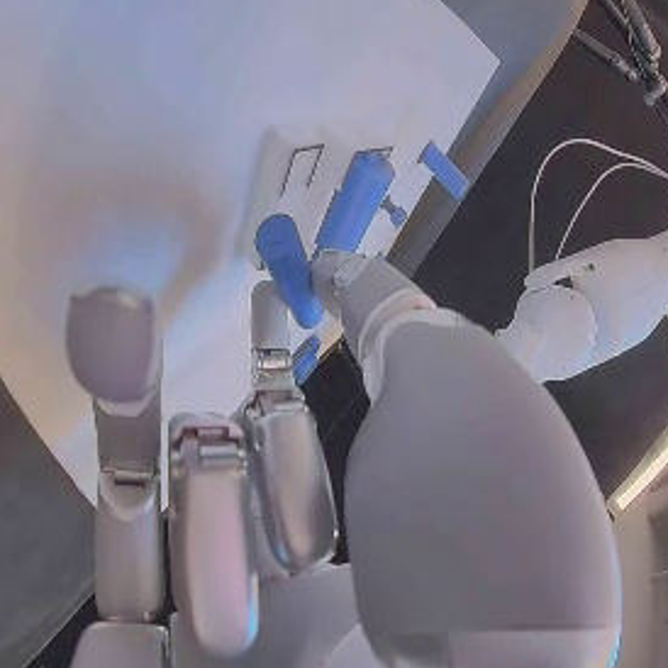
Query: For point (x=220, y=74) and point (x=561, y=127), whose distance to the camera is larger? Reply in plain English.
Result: Point (x=561, y=127) is more distant.
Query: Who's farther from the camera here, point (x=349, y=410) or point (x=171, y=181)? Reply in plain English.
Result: Looks like point (x=349, y=410).
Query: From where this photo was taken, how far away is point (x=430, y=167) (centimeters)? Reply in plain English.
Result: 23.9 centimetres, roughly.
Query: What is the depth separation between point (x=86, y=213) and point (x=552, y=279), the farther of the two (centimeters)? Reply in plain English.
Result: It's 24.3 centimetres farther away.
